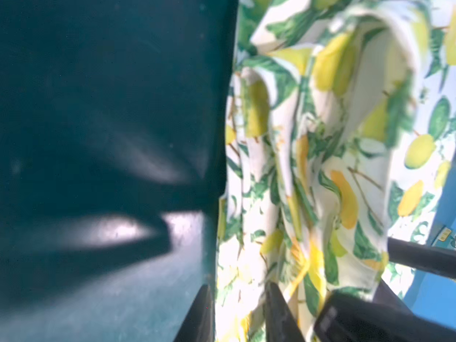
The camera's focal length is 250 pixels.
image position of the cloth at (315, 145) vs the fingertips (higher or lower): higher
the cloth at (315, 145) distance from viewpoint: 9.4 cm
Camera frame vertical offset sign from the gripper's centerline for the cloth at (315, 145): up
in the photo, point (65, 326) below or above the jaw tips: below
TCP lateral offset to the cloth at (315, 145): right 2.8 cm
